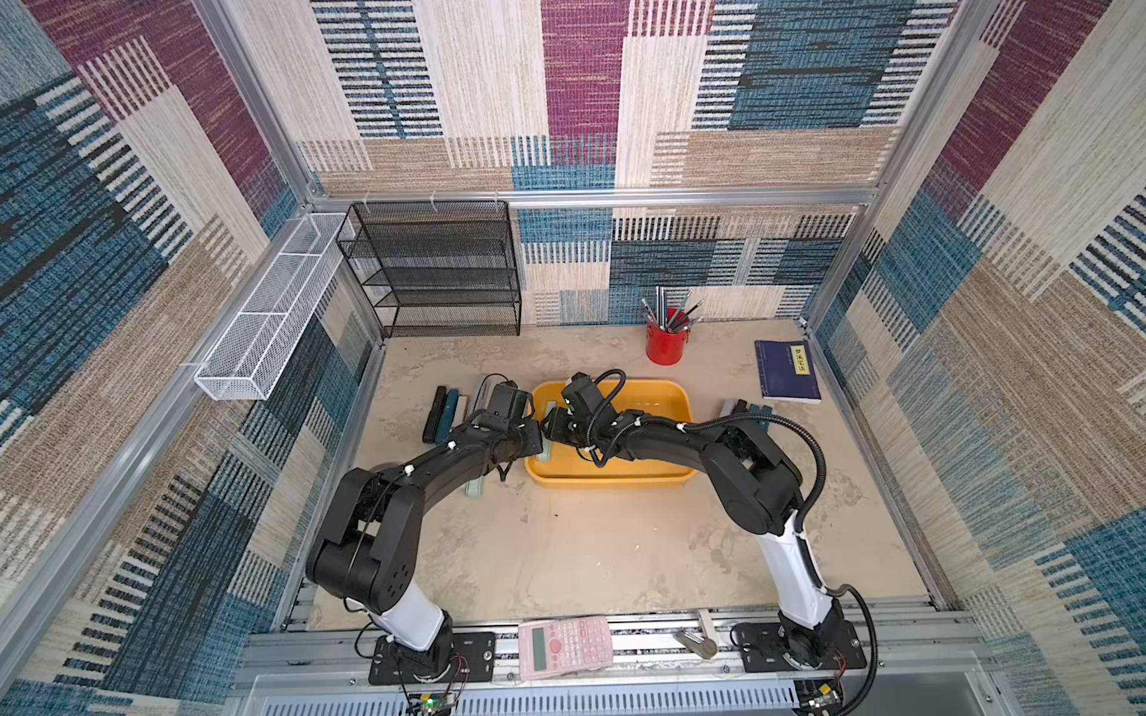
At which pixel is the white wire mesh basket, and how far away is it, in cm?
(242, 364), 71.1 cm
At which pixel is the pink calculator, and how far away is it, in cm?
(555, 644), 75.1 cm
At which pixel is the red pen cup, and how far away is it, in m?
(664, 347), 1.115 m
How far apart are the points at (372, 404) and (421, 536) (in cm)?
68.9
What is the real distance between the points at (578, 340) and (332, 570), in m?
0.838
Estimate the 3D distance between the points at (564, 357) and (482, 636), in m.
0.643
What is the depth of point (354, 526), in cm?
51.0
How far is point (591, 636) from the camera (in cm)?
76.3
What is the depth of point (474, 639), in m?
0.763
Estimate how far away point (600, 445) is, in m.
0.750
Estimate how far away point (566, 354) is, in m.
1.175
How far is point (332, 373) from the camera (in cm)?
104.8
